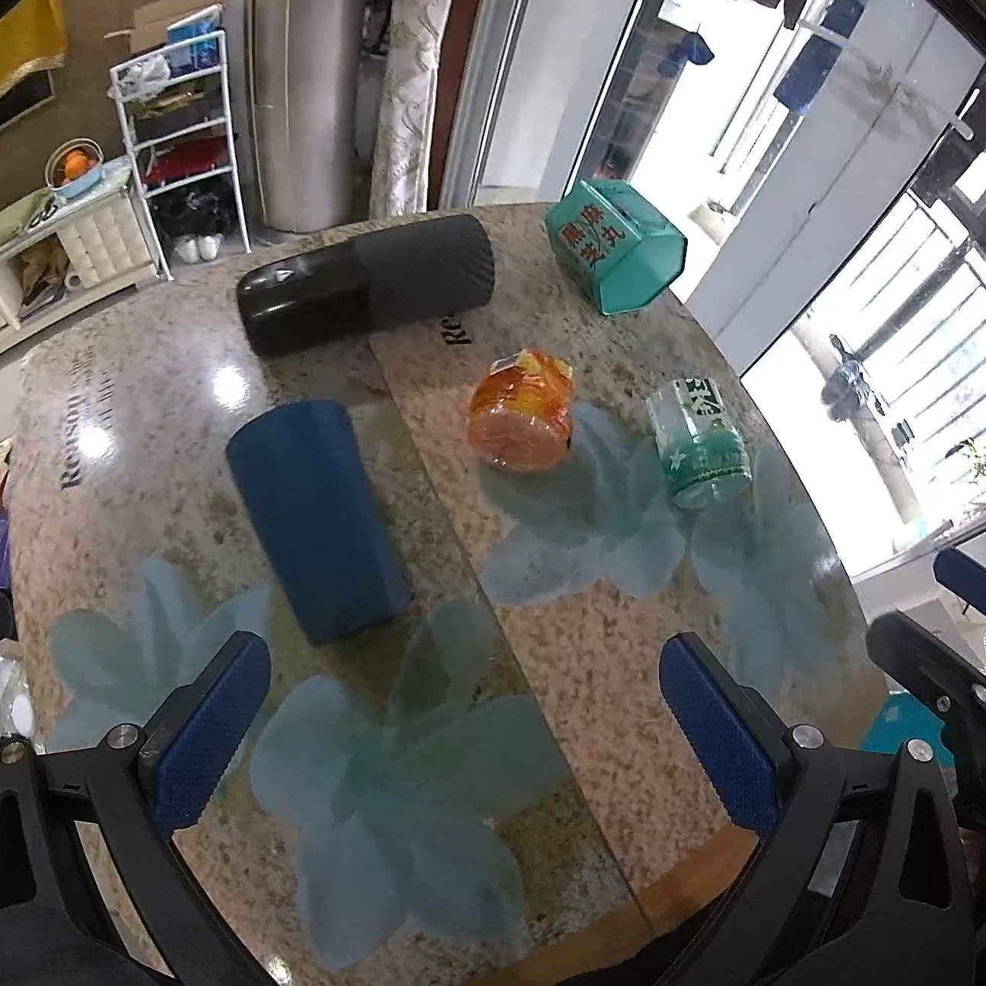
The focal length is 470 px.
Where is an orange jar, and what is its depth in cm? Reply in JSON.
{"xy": [523, 424], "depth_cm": 25.8}
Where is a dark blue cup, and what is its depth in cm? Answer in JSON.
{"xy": [314, 523], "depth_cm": 21.3}
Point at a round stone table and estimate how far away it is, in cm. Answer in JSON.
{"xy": [603, 652], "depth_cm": 27.6}
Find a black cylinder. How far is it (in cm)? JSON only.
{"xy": [367, 283], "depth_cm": 27.7}
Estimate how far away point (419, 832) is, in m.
0.216
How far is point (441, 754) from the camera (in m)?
0.237
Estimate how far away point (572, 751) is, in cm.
24.9
